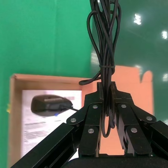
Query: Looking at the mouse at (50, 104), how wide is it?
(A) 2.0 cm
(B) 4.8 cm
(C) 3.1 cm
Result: (B) 4.8 cm
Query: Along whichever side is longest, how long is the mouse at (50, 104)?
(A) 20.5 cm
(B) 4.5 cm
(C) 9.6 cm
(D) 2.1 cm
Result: (C) 9.6 cm
